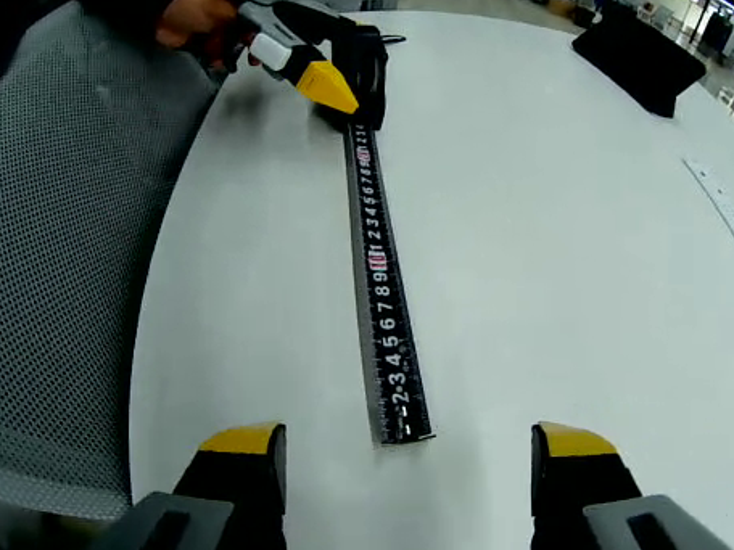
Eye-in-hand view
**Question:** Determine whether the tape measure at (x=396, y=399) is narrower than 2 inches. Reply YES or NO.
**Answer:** YES.

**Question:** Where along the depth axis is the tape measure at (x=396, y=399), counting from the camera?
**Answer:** About 15.4 centimeters.

